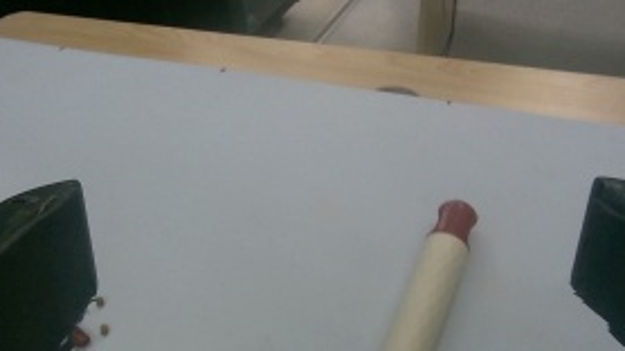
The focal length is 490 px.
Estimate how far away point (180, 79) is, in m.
0.439
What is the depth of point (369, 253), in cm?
27.7
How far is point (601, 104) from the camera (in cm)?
38.4
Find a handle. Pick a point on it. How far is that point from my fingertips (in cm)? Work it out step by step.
Where the fingertips would meet: pixel (337, 226), depth ≈ 11.2 cm
Handle: pixel (417, 336), depth ≈ 22.2 cm
Ahead = object depth - fingertip depth = 22.2 - 11.2 = 11.0 cm
Right of the fingertips ≈ 4.5 cm
Down from the fingertips ≈ 5.6 cm
Total distance = √(ahead² + right² + down²) = √(11.0² + 4.5² + 5.6²) = 13.1 cm
